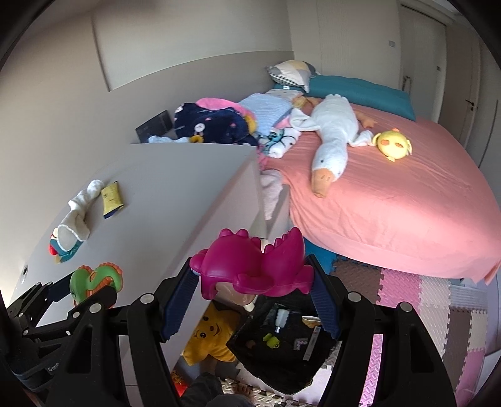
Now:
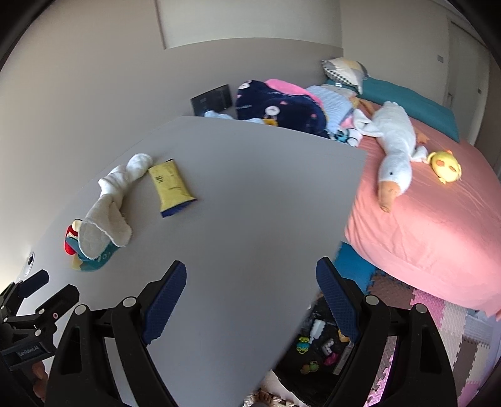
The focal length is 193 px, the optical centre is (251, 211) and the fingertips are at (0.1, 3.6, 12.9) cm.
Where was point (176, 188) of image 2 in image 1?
[113, 200]
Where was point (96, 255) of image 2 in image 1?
[69, 248]
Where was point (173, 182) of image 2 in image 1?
[112, 196]
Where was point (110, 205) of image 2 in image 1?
[76, 217]
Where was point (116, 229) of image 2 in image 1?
[81, 232]
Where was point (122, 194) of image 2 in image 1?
[84, 210]
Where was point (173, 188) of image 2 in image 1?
[111, 200]
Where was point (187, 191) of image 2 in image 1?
[119, 200]
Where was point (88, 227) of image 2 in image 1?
[63, 229]
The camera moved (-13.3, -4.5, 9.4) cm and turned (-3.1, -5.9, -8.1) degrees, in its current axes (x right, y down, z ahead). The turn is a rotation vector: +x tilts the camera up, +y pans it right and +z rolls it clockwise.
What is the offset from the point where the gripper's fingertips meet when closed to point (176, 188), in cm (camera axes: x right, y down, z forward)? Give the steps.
In image 1: (113, 200)
Lens distortion: too large to triangulate
Estimated depth ≈ 23.4 cm
Right of the camera ≈ -9.6 cm
Down from the camera ≈ -2.9 cm
Offset = (right, down, depth) − fingertips = (-9.6, -2.9, 23.4) − (0.1, 3.6, 12.9) = (-9.7, -6.5, 10.5) cm
Between the fingers? no
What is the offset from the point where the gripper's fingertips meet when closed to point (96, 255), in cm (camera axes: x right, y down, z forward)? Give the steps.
In image 1: (69, 248)
Lens distortion: too large to triangulate
Estimated depth ≈ 18.1 cm
Right of the camera ≈ -19.7 cm
Down from the camera ≈ 5.6 cm
Offset = (right, down, depth) − fingertips = (-19.7, 5.6, 18.1) − (0.1, 3.6, 12.9) = (-19.8, 2.0, 5.2) cm
Between the fingers? no
